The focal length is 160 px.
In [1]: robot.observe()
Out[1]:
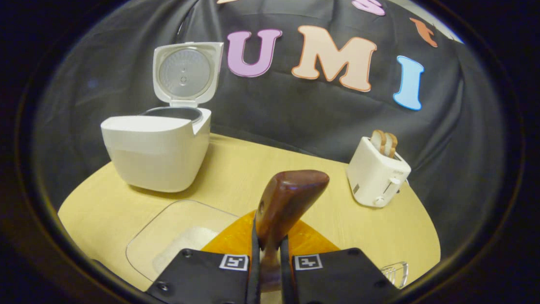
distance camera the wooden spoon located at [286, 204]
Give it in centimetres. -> 7.3 centimeters
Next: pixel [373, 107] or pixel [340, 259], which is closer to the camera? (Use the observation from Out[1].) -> Pixel [340, 259]
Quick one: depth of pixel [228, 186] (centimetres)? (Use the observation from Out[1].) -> 38.4 centimeters
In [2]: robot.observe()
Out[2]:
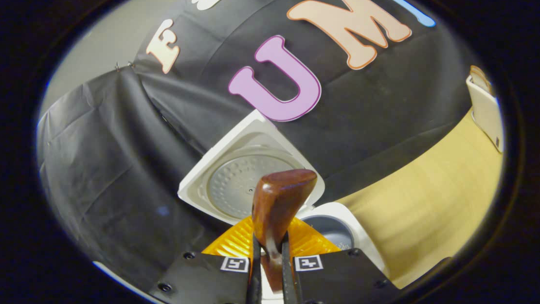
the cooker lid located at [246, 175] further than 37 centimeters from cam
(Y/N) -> N
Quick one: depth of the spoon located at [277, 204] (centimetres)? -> 7.3 centimeters
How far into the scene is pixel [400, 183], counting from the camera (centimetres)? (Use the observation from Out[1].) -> 30.8 centimeters
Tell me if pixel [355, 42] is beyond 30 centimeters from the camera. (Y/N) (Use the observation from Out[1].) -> Y
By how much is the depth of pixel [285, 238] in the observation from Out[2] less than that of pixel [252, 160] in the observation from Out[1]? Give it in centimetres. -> 41.7 centimeters
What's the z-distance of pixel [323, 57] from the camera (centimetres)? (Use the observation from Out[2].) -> 33.6 centimeters
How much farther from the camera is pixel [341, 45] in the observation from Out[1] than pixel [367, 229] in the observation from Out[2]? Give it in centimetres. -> 17.2 centimeters
